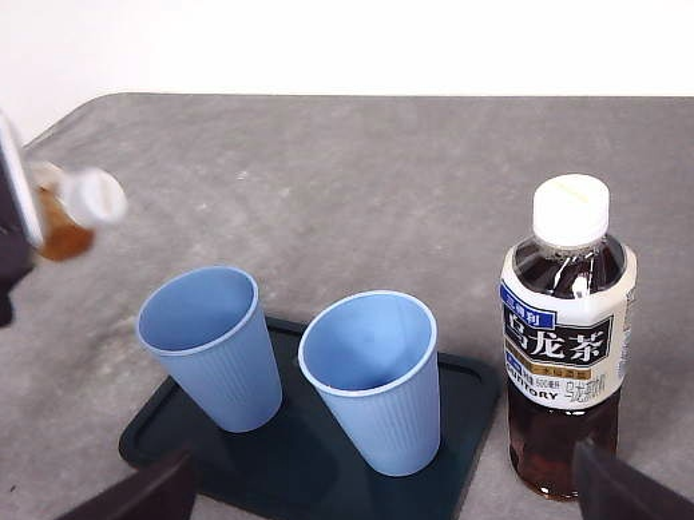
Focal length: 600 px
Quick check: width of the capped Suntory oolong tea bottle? 5.8 cm.
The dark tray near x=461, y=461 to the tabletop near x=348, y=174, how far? 39.1 cm.
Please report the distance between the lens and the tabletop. 67.9 cm.
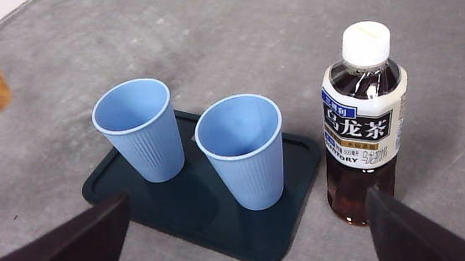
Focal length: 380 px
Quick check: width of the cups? 7.3 cm.
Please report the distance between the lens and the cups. 37.4 cm.
